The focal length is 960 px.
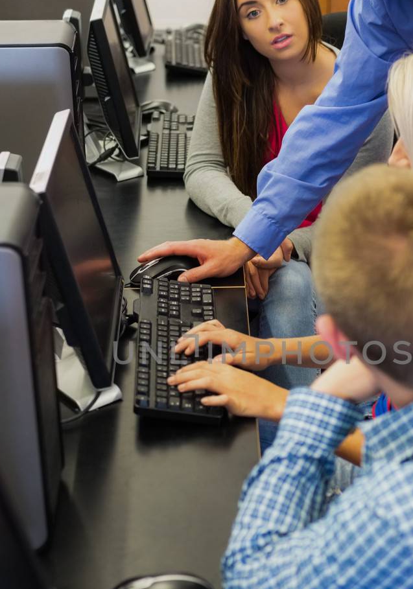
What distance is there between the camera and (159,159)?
90.2 inches

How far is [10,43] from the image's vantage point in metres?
1.55

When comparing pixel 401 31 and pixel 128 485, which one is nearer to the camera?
pixel 128 485

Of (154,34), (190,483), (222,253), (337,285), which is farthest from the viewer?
(154,34)

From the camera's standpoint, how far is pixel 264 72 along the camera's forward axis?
2.26m

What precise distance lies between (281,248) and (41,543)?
1.07m

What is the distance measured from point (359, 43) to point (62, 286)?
93cm

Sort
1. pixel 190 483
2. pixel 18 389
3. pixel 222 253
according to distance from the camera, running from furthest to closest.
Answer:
pixel 222 253 → pixel 190 483 → pixel 18 389

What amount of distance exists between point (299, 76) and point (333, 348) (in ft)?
4.81

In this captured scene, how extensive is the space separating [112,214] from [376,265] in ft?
4.26

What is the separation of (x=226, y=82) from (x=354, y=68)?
442mm

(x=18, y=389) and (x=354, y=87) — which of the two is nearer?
(x=18, y=389)

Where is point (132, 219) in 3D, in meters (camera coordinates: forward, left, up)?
(2.03, 0.15, 0.16)

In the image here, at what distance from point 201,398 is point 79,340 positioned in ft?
0.61

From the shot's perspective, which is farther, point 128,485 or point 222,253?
point 222,253

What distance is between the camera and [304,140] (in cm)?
190

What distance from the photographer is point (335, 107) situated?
1.88m

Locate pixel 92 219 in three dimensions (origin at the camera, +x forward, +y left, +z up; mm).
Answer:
(1479, 173, 113)

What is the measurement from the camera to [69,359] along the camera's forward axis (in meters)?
1.47

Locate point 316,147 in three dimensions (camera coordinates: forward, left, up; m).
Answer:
(1.88, -0.22, 0.29)

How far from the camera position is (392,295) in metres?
0.81

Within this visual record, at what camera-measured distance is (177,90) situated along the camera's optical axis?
2920mm

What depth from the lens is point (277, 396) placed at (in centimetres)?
133
